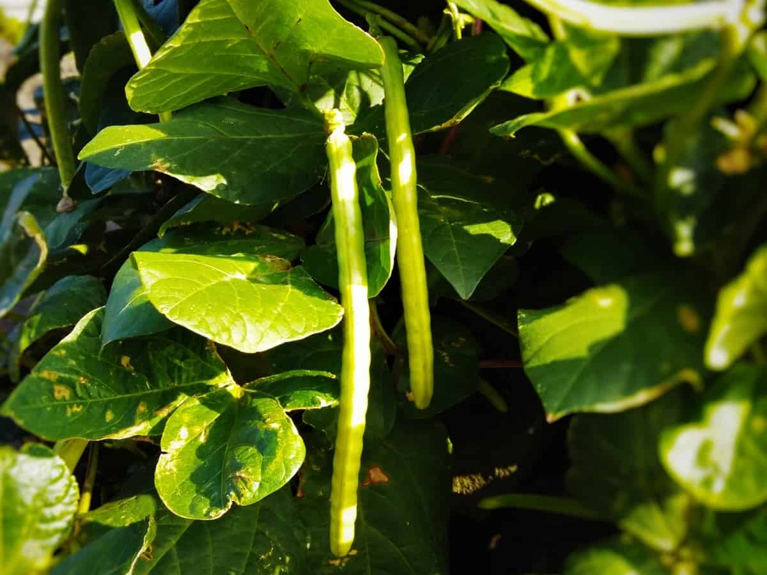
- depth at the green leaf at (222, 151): 44.2 cm
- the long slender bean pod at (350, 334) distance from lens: 40.0 cm
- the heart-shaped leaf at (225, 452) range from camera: 40.9 cm
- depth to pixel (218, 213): 45.4 cm
